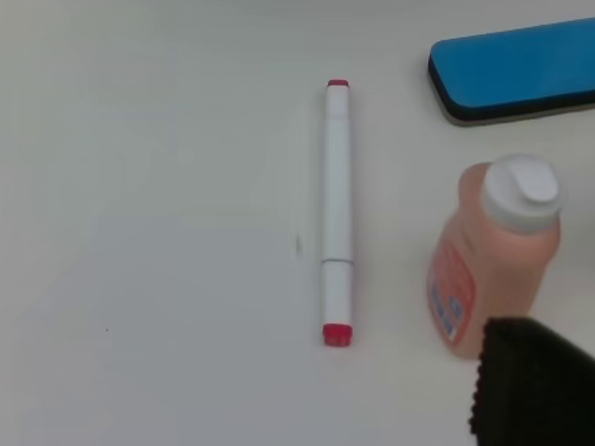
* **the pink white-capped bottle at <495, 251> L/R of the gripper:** Right.
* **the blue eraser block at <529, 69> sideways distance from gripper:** Right by 18.5cm.
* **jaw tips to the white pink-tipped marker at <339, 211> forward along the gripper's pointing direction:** 26.0cm.
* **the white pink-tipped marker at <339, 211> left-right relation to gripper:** Right.
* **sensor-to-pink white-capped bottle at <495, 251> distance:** 30.6cm.
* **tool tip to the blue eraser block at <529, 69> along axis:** 33.2cm.
